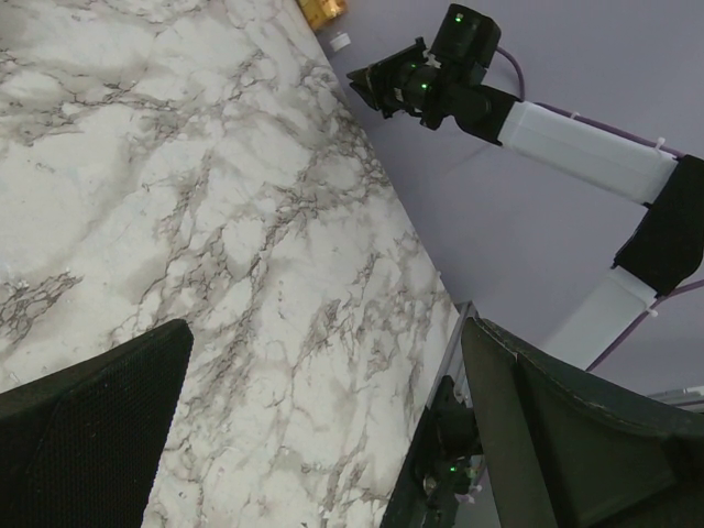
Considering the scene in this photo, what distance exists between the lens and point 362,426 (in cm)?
53.9

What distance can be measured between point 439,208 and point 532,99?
22.8cm

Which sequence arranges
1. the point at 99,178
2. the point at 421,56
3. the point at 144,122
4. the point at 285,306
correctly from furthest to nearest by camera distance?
the point at 421,56 → the point at 285,306 → the point at 144,122 → the point at 99,178

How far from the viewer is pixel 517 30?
2.236 feet

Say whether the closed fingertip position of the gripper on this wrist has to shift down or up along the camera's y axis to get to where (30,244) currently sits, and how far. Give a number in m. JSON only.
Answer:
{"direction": "up", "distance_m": 0.033}

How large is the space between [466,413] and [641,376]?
0.40 meters

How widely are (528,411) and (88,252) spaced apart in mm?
335

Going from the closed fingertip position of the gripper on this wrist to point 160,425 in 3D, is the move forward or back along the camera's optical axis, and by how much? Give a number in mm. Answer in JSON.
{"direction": "back", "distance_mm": 23}

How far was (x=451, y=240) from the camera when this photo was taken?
34.01 inches

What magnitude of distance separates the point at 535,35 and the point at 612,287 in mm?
384

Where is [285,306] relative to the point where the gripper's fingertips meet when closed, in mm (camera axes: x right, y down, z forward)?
(-61, 24, 348)

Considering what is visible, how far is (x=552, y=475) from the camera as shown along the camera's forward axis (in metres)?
0.09

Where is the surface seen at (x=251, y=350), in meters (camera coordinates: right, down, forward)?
(-0.093, 0.080, 0.440)

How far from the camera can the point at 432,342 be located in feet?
2.45

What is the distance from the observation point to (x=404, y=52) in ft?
2.14

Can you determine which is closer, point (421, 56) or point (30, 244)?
point (30, 244)

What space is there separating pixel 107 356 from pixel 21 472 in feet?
0.13

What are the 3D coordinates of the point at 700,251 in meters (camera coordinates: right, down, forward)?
(0.342, -0.012, 0.467)

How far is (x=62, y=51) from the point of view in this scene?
377mm

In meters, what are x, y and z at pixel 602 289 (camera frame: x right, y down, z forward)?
(0.276, 0.029, 0.525)

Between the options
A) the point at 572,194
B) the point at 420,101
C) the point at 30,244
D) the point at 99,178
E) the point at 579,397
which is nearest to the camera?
the point at 579,397

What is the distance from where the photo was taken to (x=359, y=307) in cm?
61.0

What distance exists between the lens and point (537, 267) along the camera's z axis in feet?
2.72

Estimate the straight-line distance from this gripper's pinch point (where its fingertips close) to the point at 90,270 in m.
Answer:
0.26

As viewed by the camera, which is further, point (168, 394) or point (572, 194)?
point (572, 194)

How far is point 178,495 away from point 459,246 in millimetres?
645
